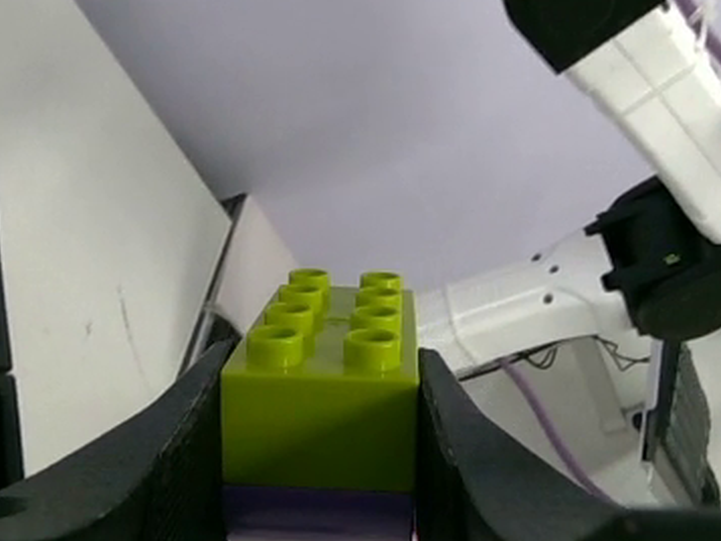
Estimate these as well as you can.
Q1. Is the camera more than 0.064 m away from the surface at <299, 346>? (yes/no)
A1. Yes.

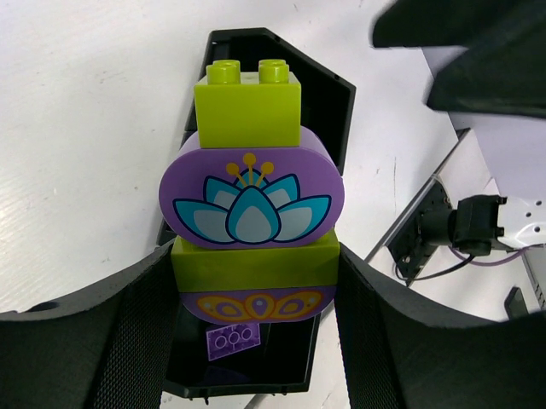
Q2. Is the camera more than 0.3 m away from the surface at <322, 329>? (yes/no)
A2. Yes.

